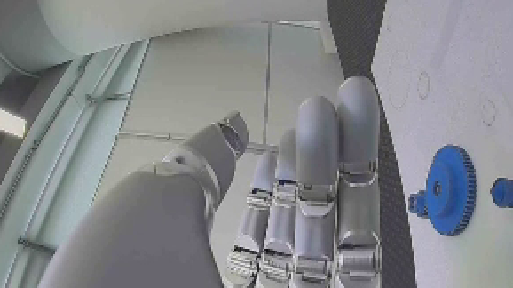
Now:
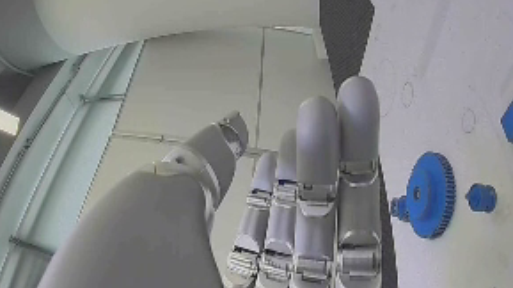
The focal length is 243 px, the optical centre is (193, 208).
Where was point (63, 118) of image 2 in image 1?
[69, 119]
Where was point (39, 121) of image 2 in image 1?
[46, 123]
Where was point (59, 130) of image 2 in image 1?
[66, 131]
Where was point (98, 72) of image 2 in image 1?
[104, 72]
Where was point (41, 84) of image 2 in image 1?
[48, 86]
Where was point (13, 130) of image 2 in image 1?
[20, 132]
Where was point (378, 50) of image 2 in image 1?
[391, 41]
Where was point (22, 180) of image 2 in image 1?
[29, 182]
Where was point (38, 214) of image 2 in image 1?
[46, 215]
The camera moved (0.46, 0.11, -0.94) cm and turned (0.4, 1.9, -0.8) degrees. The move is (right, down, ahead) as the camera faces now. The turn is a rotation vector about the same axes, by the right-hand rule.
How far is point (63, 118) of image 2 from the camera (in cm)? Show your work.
In image 1: (69, 119)
Lens distortion: too large to triangulate
Depth: about 169.9 cm
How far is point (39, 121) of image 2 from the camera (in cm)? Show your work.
In image 1: (46, 123)
Lens distortion: too large to triangulate
Depth: about 150.3 cm
